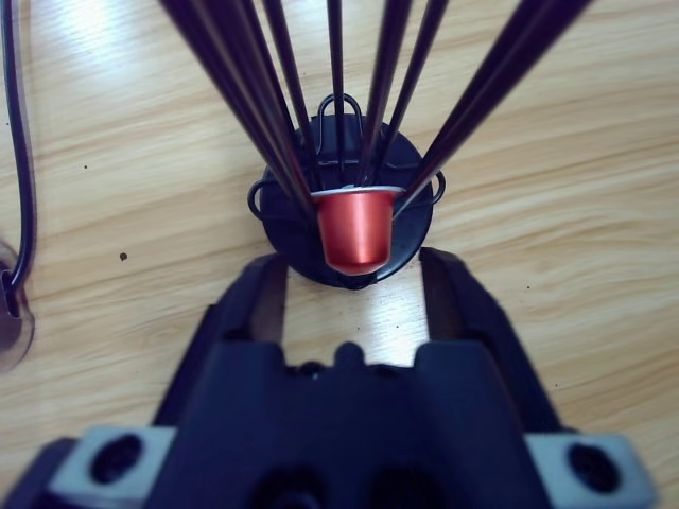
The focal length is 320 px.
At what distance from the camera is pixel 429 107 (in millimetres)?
211

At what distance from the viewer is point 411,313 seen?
208mm

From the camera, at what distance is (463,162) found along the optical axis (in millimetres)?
211

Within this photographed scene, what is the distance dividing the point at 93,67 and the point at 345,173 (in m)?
0.186

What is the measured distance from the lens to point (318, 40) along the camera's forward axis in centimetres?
21.0

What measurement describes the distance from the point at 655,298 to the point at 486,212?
13.3 cm

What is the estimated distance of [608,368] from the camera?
8.33 inches

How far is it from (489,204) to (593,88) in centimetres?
11.1

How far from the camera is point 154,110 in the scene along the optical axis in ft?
0.675

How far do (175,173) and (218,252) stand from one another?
5.9 cm

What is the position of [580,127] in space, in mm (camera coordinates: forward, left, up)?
(213, -159, 97)

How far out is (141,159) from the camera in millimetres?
205

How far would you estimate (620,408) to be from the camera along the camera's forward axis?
211mm

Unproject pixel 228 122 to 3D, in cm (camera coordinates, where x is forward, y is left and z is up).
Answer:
(20.7, 7.9, 9.7)

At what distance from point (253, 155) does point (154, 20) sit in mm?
115

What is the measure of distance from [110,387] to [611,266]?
342mm

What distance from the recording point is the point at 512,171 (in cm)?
21.2

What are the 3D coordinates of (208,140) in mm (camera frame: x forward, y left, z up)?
(206, 92, 85)
